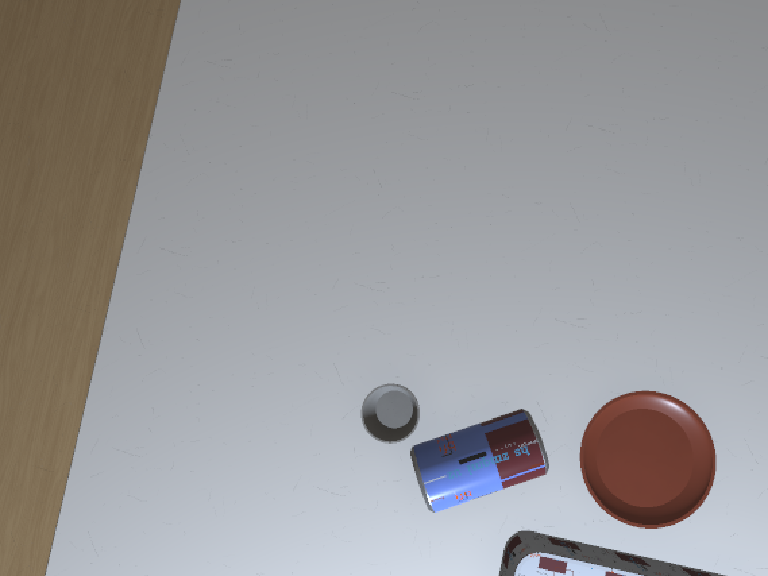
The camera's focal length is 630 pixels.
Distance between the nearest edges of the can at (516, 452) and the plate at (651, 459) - 1.5 inches
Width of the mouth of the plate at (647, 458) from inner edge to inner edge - 5.1 inches
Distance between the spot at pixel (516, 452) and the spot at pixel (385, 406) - 5.7 inches
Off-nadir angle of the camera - 9 degrees
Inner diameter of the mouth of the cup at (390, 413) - 2.0 inches
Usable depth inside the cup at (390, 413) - 2.8 inches
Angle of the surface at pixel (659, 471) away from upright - 90 degrees
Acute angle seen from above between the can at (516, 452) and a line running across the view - 18 degrees
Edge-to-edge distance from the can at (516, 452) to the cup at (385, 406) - 0.5 inches
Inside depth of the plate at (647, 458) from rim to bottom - 0.4 inches
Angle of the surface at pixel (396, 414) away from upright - 90 degrees
